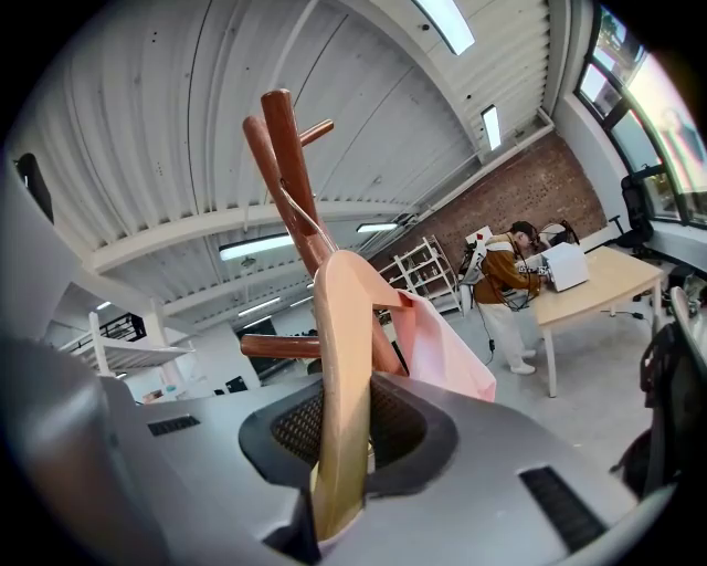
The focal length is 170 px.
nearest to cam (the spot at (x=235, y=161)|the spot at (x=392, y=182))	the spot at (x=235, y=161)
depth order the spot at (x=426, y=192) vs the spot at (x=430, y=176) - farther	the spot at (x=426, y=192)
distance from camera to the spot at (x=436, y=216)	3.7 meters
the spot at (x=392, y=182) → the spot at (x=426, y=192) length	1.2 meters
